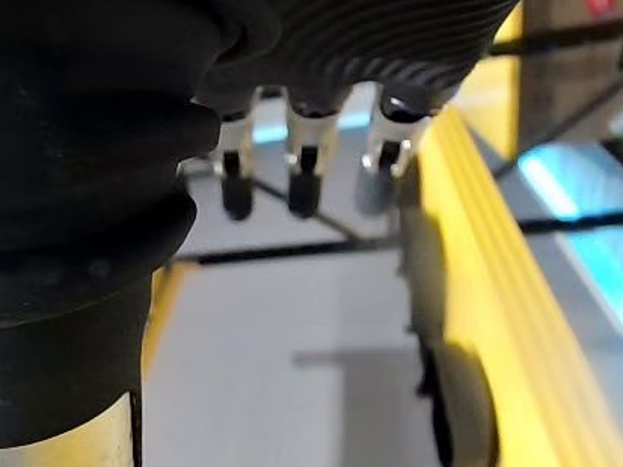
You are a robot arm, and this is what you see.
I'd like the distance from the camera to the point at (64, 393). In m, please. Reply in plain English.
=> The range from the camera to the point at (64, 393) is 0.056 metres.
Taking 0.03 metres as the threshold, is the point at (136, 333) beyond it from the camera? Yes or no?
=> yes
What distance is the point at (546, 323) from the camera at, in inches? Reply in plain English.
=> The estimated depth of the point at (546, 323) from the camera is 15.3 inches.
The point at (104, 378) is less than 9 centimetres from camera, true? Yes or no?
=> yes
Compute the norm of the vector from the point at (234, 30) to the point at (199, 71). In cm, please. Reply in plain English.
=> A string stretched from the point at (234, 30) to the point at (199, 71) would measure 0.8 centimetres.
